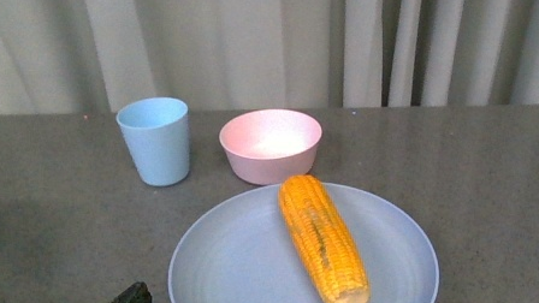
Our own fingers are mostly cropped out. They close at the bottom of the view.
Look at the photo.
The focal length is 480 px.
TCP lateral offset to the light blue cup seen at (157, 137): left 16.8 cm
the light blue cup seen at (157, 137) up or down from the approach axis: down
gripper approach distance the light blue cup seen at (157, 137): 38.3 cm
